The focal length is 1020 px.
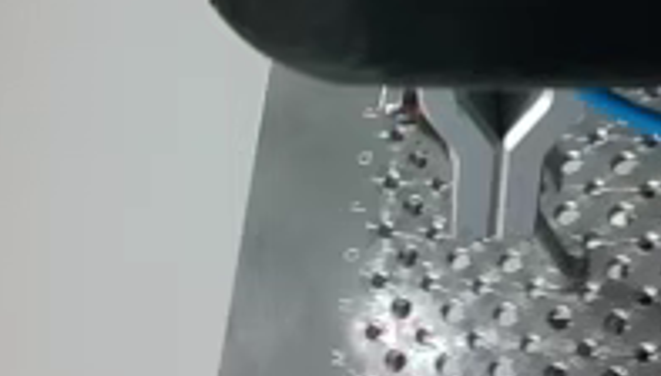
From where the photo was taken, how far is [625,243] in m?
0.365

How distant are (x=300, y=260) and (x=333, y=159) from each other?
44 mm

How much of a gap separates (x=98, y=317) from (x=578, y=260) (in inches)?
26.79

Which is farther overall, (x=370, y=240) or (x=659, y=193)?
(x=370, y=240)

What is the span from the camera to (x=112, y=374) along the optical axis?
0.946 m

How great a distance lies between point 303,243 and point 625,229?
12.8cm

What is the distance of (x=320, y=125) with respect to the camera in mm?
427

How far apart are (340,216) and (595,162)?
0.103m

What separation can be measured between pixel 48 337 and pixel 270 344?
24.78 inches

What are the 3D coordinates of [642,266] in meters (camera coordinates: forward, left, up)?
(0.361, -0.112, -0.029)

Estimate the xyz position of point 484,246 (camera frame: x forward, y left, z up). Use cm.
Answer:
(38.6, -5.9, -2.2)

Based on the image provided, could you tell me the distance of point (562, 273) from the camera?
369 millimetres

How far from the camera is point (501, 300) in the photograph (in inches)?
14.84

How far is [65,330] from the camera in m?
0.978

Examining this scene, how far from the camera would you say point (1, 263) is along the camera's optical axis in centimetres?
102.8

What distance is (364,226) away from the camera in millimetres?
406

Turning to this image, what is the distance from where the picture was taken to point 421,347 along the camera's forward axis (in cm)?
38.2

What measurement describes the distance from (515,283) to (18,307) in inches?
28.70

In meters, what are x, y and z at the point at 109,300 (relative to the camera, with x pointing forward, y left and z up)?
(0.973, 0.204, -0.104)

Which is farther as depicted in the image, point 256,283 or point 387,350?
point 256,283
